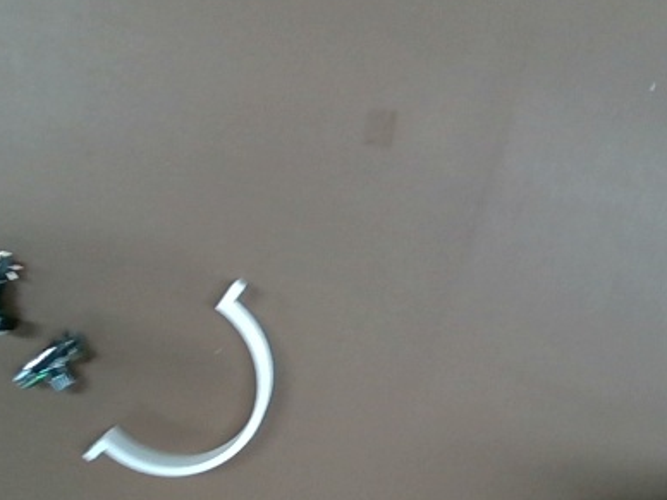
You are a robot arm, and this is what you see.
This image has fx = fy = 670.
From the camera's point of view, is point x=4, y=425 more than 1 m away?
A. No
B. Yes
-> A
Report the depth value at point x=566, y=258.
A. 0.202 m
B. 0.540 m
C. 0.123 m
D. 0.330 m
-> B
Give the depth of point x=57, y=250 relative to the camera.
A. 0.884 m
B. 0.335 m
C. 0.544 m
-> C
